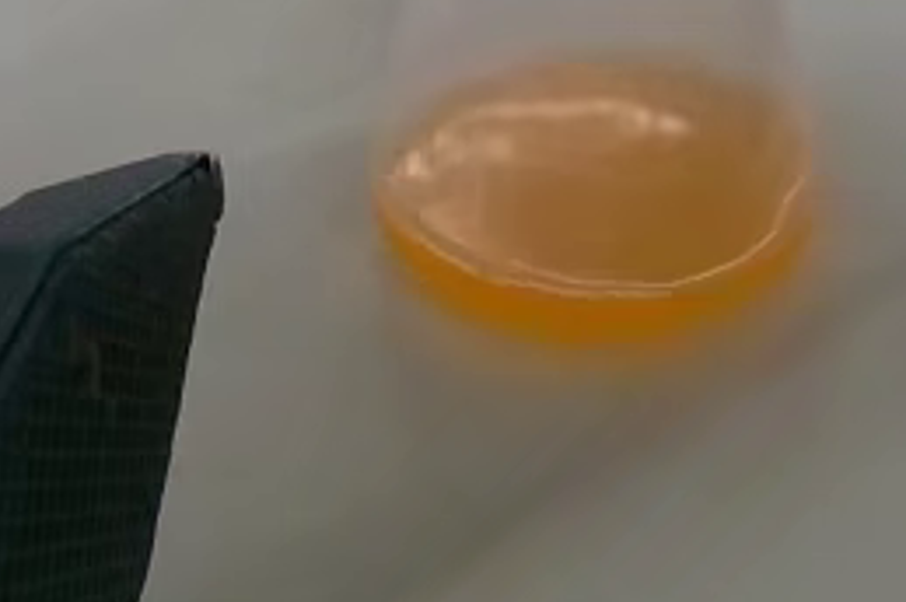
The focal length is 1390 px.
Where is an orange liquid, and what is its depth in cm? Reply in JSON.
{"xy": [554, 190], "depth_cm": 26.5}
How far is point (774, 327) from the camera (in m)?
0.244
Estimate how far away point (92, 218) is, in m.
0.080
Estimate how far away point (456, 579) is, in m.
0.196
